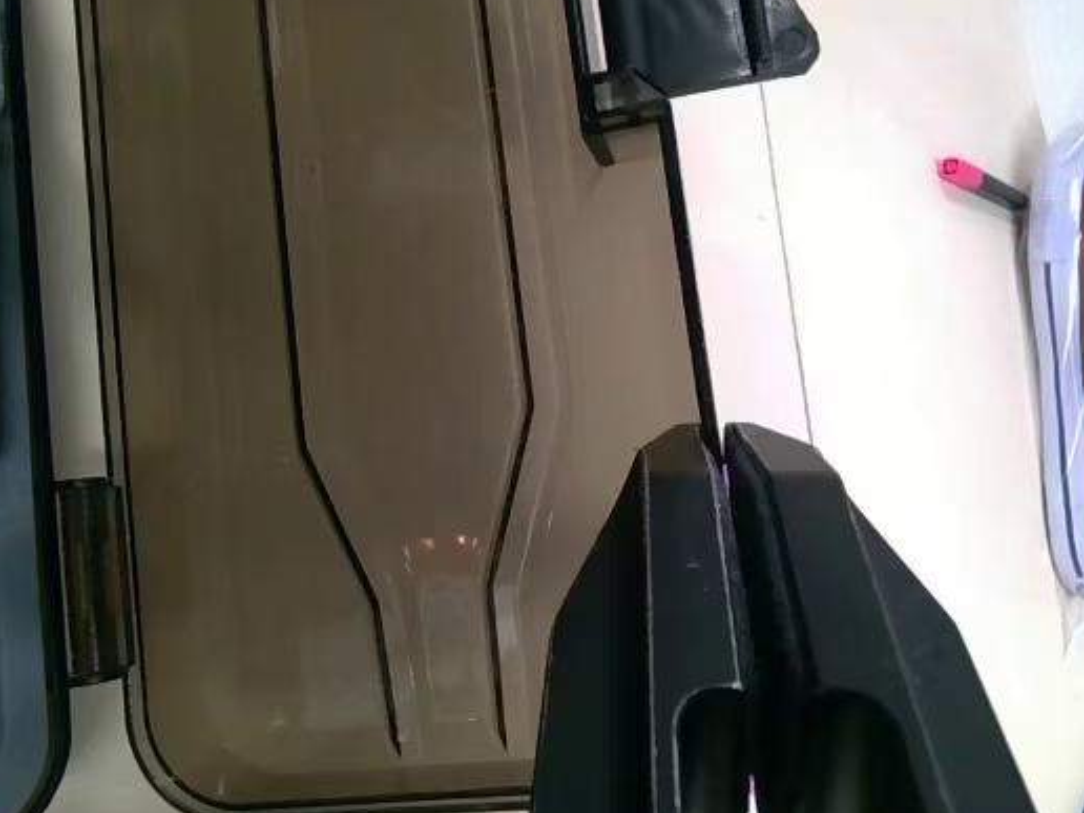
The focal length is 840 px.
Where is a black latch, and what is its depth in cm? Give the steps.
Pixel: (698, 13)
Edges: (568, 33), (795, 3)
Size in pixels = √((795 − 568)² + (33 − 3)²) = 229 px
True size ≈ 3.0 cm
Distance = focal length × true size ÷ size in pixels = 840 × 3.0 ÷ 229 = 11.0 cm
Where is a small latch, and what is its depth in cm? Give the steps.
Pixel: (91, 519)
Edges: (89, 479), (102, 682)
Size in pixels = √((102 − 89)² + (682 − 479)²) = 203 px
True size ≈ 3.3 cm
Distance = focal length × true size ÷ size in pixels = 840 × 3.3 ÷ 203 = 13.7 cm
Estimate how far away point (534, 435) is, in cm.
13.1
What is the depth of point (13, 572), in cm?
13.1
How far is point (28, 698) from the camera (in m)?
0.127
